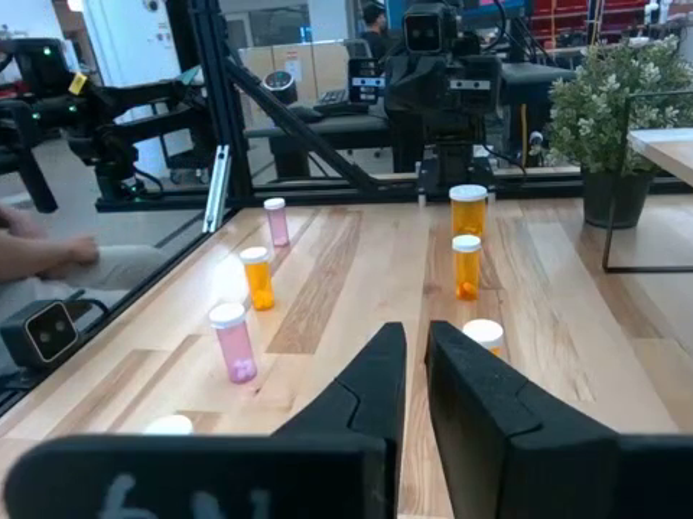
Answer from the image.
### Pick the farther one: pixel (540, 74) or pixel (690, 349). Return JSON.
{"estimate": "pixel (540, 74)"}

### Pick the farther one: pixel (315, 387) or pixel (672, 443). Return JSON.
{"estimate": "pixel (315, 387)"}

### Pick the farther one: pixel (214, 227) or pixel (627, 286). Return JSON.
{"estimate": "pixel (214, 227)"}

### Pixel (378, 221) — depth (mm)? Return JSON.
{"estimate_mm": 691}

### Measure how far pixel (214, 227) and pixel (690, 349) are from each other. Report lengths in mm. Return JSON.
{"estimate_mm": 617}

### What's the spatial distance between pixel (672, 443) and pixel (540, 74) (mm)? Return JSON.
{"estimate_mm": 1202}

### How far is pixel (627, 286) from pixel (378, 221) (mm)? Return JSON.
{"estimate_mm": 344}

